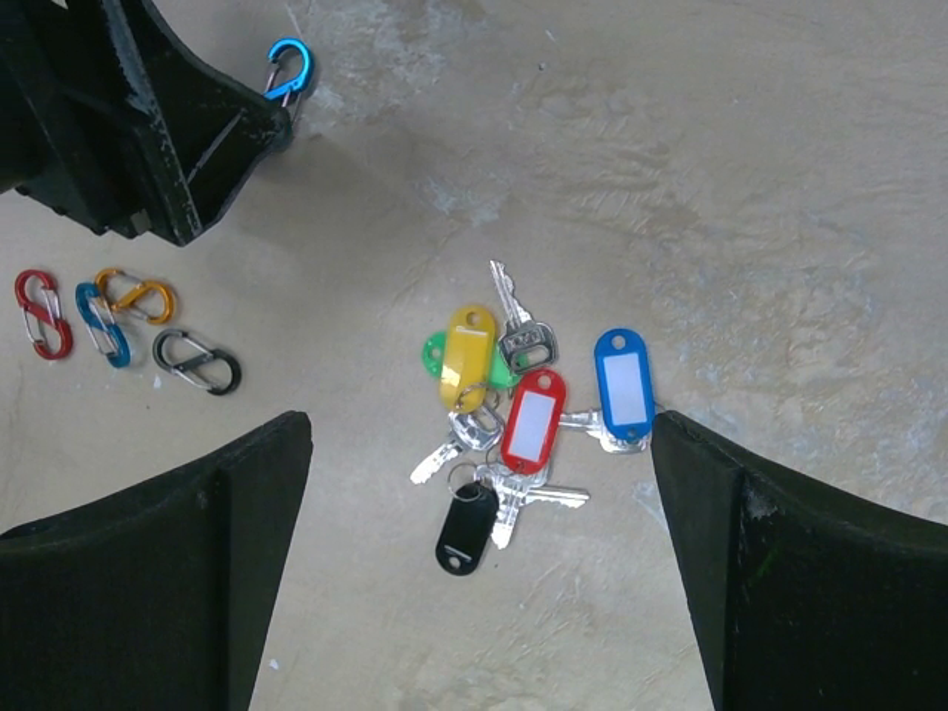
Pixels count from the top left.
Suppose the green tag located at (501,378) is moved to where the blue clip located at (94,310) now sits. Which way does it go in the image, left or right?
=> Left.
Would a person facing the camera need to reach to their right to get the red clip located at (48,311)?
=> Yes.
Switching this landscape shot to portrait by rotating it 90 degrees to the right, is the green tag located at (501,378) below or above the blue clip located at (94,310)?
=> Below.
